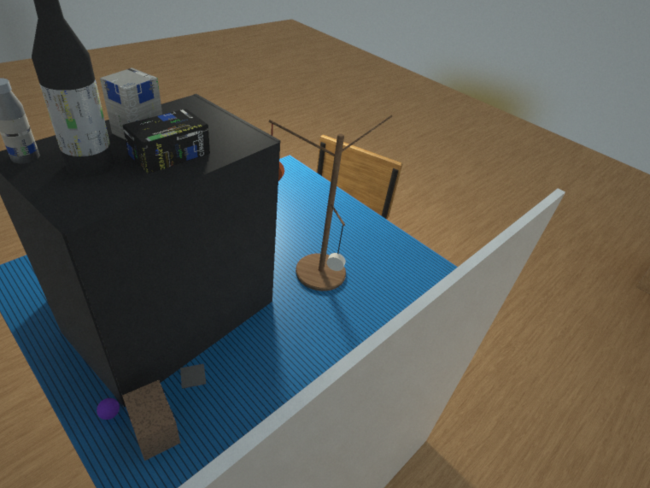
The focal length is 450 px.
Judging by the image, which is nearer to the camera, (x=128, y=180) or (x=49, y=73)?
(x=49, y=73)

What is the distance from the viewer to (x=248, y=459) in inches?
22.10

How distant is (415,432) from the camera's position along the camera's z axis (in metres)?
1.563

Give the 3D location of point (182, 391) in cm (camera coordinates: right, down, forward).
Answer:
(-31.9, 33.1, 100.3)

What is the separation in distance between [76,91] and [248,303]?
0.635 meters

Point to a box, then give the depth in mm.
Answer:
(166, 139), 763 mm

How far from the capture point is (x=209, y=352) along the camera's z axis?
3.565 ft

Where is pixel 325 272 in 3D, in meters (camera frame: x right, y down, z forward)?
(0.000, 0.083, 1.317)

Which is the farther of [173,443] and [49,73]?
[173,443]

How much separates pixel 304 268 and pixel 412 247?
381 millimetres

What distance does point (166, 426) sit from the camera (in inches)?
33.55

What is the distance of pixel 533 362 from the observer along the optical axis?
2341mm

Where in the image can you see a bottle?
[12, 122]

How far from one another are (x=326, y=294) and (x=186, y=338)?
418 millimetres

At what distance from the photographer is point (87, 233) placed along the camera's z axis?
669mm

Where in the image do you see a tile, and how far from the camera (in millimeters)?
[192,376], 1031 millimeters

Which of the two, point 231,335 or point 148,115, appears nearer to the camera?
point 148,115

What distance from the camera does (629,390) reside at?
2.279 metres

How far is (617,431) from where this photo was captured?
2.100 metres

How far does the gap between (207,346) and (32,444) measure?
123.0cm
